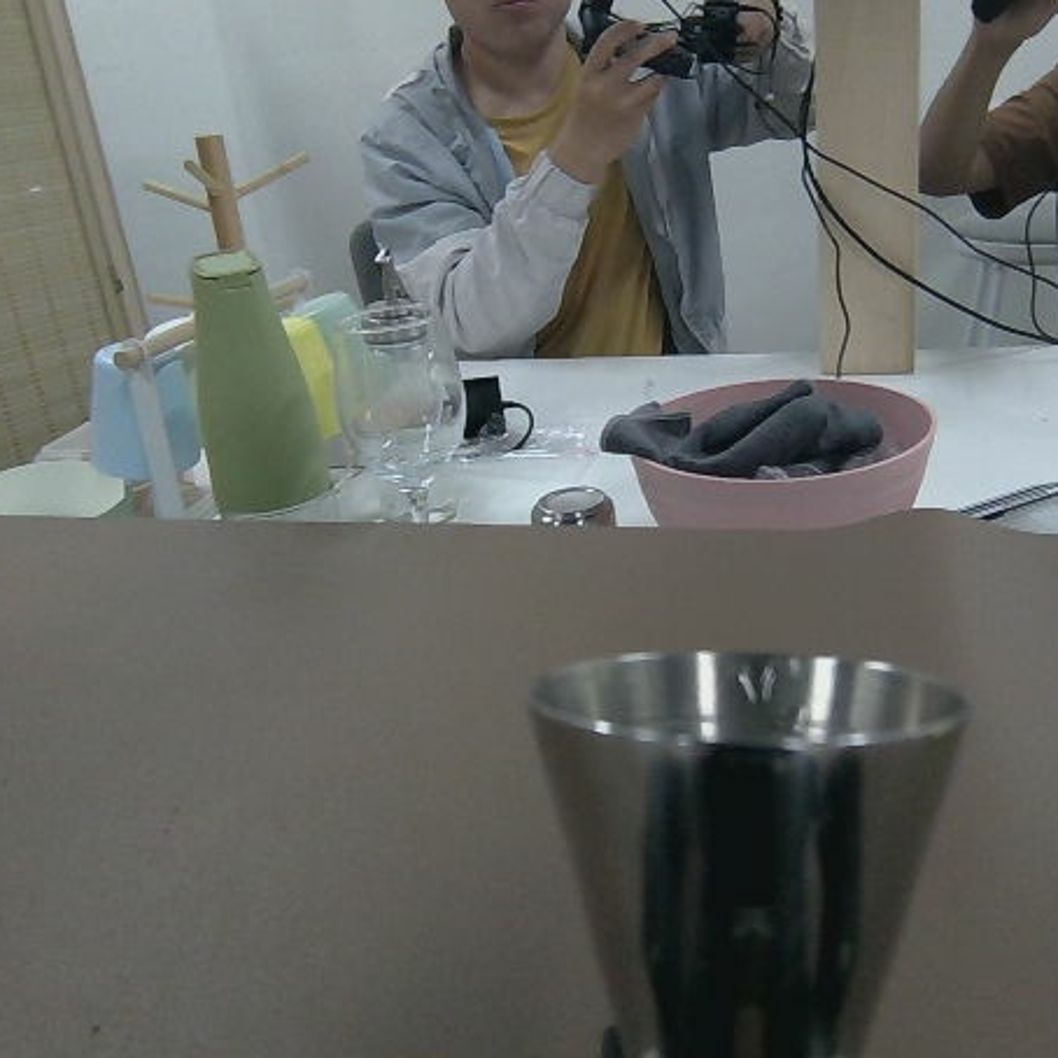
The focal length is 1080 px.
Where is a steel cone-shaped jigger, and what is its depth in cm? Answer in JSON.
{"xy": [746, 800], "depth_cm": 14.3}
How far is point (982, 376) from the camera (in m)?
1.08
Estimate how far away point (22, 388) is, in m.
1.72
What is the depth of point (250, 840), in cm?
36.4
